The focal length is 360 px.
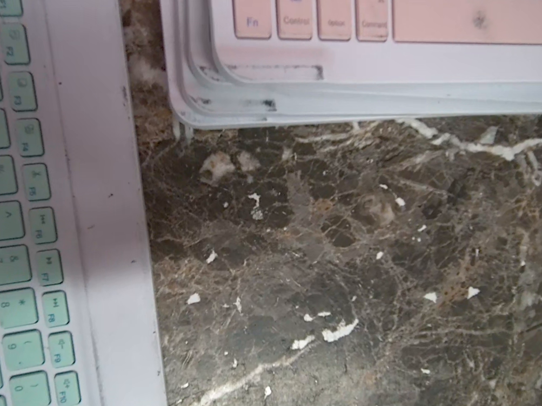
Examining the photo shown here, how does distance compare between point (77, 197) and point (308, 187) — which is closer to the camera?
point (77, 197)

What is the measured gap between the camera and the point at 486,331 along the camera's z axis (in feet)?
0.72

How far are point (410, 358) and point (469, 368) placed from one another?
0.04 meters

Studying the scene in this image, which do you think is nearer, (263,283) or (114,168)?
(114,168)

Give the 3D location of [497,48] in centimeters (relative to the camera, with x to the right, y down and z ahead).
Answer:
(10.3, -6.5, 18.2)

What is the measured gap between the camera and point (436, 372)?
0.21m

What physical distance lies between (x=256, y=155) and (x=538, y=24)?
14.3cm

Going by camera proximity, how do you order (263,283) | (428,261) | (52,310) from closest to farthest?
(52,310) → (263,283) → (428,261)

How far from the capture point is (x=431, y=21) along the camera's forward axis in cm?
17.0

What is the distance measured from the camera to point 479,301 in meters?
0.22

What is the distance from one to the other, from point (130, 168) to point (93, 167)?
15 millimetres

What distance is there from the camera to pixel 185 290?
16.7 centimetres

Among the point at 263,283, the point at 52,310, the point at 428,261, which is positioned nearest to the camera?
the point at 52,310

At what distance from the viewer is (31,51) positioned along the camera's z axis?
0.474 ft

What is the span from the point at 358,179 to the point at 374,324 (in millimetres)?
74

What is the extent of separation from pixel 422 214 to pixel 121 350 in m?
0.17

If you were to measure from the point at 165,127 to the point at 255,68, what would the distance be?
0.162 ft

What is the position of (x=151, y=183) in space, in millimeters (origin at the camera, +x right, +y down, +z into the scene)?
(-55, -8, 163)

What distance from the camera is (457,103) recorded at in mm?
191

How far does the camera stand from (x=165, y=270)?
6.48 inches

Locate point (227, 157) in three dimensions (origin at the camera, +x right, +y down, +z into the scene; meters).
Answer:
(-0.021, -0.019, 0.173)

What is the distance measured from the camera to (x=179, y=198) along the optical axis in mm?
167

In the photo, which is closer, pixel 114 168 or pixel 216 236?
pixel 114 168
